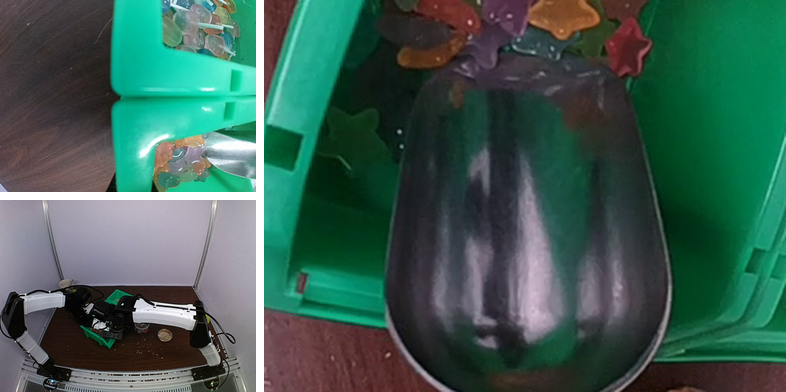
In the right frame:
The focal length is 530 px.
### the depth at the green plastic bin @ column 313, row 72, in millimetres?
I'd estimate 79 millimetres.

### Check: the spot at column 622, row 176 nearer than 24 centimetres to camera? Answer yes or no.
Yes

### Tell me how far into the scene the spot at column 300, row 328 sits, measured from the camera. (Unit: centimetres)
18.9 centimetres or so.

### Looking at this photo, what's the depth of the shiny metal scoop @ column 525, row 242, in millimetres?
95 millimetres from the camera.

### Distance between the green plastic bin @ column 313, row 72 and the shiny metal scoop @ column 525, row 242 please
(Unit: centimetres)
Around 4.8 centimetres, point to point.

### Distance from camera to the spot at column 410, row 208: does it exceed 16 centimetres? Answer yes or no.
No

